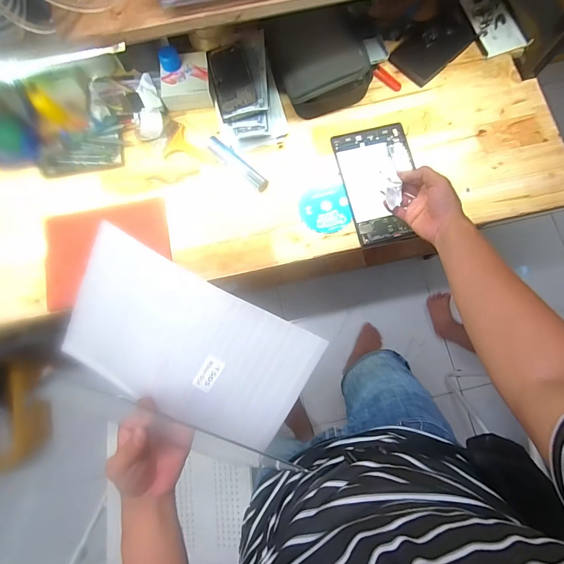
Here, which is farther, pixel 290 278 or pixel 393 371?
pixel 290 278

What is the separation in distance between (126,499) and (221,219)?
49.4 centimetres

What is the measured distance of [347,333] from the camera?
130.0 cm

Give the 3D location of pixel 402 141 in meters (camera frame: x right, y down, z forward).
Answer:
(0.251, -0.293, 0.704)

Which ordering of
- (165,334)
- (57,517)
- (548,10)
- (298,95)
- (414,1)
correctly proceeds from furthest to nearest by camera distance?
(57,517) > (548,10) > (414,1) > (298,95) > (165,334)

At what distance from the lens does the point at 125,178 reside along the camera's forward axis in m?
0.71

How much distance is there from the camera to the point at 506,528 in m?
0.21

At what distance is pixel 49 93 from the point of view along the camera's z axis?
0.69 metres

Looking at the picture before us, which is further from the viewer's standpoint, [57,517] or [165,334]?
[57,517]

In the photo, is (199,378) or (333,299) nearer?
(199,378)

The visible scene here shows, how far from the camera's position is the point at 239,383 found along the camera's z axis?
14.32 inches

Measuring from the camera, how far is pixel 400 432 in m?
0.48

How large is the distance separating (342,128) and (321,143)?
2.17 inches

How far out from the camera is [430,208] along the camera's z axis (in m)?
0.49

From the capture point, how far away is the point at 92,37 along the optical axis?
417mm

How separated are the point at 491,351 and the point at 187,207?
22.84 inches

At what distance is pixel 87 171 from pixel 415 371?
4.053 feet

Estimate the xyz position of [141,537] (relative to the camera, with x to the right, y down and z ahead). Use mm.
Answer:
(-146, 264, 349)

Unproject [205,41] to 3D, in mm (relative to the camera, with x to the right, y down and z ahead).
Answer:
(-157, -496, 695)

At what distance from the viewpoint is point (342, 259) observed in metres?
1.24

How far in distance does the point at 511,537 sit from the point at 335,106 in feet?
2.32

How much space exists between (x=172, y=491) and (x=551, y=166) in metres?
0.88

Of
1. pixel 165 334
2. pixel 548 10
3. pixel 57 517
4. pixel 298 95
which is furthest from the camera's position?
pixel 57 517
